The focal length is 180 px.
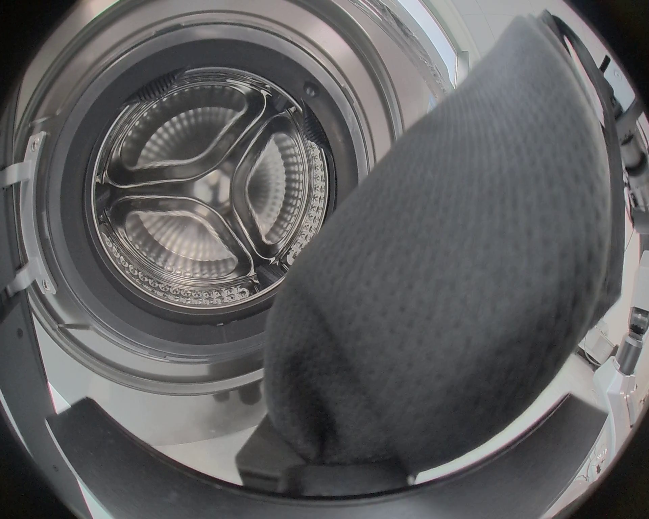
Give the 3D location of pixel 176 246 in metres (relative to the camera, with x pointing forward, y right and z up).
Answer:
(0.334, -0.343, 0.030)

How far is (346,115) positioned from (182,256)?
43.5 cm

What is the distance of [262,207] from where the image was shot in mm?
433

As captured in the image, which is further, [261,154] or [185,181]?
[261,154]

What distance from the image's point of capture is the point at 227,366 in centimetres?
18.7

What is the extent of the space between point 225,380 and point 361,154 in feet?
1.09

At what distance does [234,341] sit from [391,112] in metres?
0.34

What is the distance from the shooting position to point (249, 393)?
0.736ft

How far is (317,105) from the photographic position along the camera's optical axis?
0.14m

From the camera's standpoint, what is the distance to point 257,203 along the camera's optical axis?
41.8cm

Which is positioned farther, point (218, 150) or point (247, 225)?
point (247, 225)

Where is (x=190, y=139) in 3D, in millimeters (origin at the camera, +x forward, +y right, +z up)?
(266, -279, 251)

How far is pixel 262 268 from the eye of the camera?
1.530ft

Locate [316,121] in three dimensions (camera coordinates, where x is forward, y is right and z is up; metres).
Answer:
(0.171, -0.009, 0.159)

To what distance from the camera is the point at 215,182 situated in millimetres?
330

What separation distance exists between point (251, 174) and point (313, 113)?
26.6 cm

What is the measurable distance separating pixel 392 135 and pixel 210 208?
0.39 metres

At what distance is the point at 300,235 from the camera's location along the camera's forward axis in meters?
0.49

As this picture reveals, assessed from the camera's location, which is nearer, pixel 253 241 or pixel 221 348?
pixel 221 348

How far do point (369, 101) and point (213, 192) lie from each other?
0.35m

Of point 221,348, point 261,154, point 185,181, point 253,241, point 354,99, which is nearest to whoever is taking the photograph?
point 354,99

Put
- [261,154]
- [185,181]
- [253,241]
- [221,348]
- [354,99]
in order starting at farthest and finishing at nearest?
1. [253,241]
2. [261,154]
3. [185,181]
4. [221,348]
5. [354,99]

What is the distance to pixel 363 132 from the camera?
0.537ft
